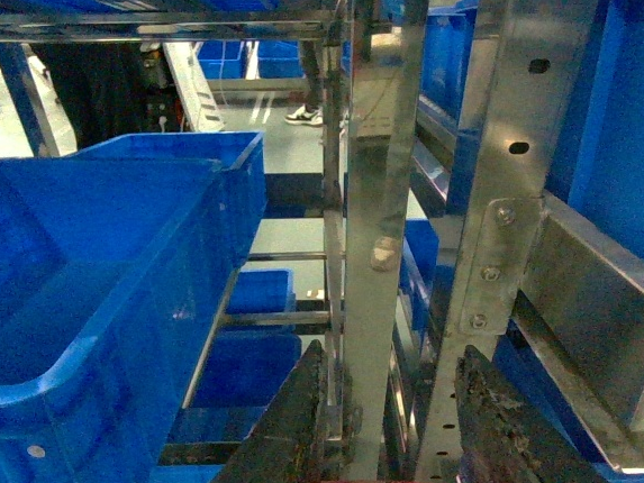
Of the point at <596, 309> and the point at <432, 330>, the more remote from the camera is the point at <432, 330>.
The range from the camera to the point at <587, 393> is 0.277 metres.
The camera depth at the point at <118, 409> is 0.305 metres.
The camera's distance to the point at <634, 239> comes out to 0.259 metres.
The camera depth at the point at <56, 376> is 0.240 metres.
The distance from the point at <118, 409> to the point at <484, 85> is 0.313 metres.
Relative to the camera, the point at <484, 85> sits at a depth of 0.263 metres.
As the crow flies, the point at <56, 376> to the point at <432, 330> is 0.286 metres.
